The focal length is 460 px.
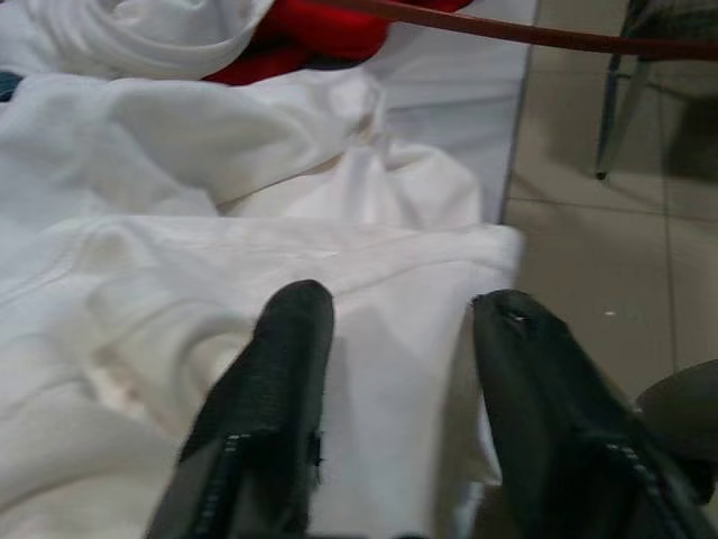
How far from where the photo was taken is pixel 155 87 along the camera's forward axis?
146 mm

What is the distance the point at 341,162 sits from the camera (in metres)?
0.184

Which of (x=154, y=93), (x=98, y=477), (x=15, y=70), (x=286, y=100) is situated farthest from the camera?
(x=15, y=70)

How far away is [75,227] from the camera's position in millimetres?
138

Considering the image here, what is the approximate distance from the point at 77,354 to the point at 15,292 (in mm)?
35

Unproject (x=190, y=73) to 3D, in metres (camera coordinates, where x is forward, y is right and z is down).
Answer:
(0.214, -0.082, -0.092)

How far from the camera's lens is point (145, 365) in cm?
9.4

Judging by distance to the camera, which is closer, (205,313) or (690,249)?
(205,313)

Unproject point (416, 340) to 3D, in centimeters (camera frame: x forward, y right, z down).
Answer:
(10.8, 1.2, 1.7)

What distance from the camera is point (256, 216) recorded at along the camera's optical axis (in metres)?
0.173

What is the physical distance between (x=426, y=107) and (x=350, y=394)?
17.4 cm

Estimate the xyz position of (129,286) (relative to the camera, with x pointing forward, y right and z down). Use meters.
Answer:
(0.119, -0.062, 0.005)

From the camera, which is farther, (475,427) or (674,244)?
(674,244)

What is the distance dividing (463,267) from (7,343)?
112mm

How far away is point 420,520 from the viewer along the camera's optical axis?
8.7 cm

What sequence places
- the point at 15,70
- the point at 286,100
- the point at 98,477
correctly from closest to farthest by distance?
the point at 98,477
the point at 286,100
the point at 15,70

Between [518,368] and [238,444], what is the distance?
0.045 meters

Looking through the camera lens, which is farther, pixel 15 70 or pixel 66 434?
pixel 15 70

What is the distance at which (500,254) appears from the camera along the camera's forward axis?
0.128m

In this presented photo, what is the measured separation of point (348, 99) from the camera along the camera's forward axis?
0.628 ft

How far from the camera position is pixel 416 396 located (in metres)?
0.098

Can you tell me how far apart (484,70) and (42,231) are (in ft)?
0.693

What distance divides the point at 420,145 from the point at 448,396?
0.143 metres
